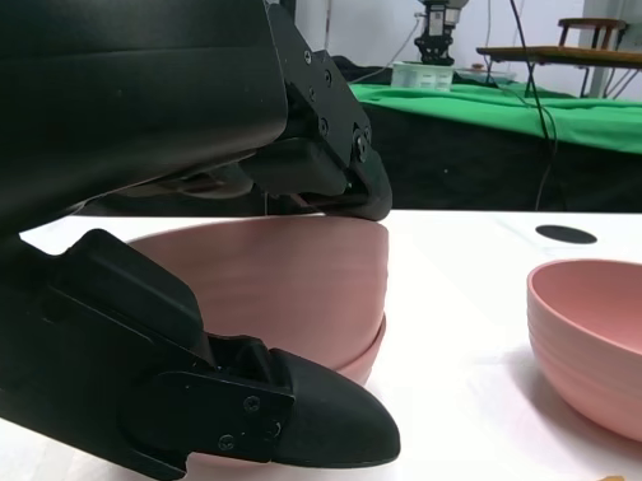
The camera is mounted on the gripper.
Relative to the camera, the surface at <334, 78> sits at a depth of 12.9 centimetres.
The direct distance between the surface at <517, 260> and the top bowl seen at <266, 271> works out to 37.6 centimetres.
The additional distance from the camera to the surface at <479, 93>, beyond the surface at <293, 138>, is 92.7 centimetres.
The distance from the camera to the top bowl seen at <266, 271> is 14.4 centimetres.
The surface at <56, 475> sits 19.2 centimetres from the camera.
The range from the camera to the surface at <84, 13> is 6.2 centimetres.
